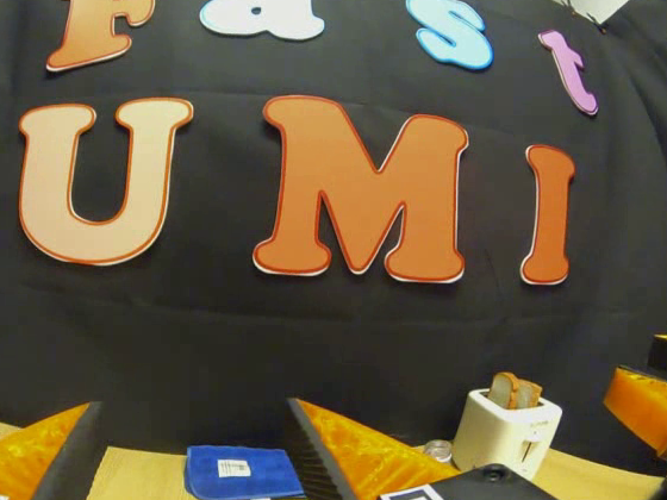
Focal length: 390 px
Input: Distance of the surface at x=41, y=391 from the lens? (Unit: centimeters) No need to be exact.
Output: 45 cm
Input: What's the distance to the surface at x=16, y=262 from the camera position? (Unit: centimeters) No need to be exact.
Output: 44 cm
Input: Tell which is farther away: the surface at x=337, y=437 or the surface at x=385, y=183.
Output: the surface at x=385, y=183
